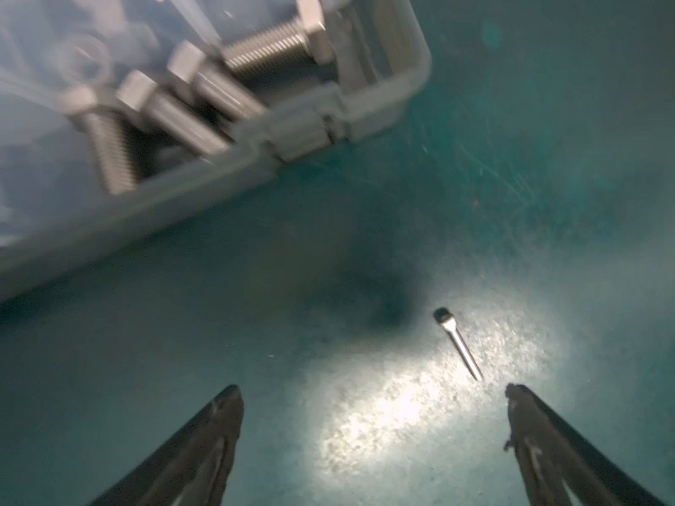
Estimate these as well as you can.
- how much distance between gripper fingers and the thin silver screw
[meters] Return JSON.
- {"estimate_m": 0.069}
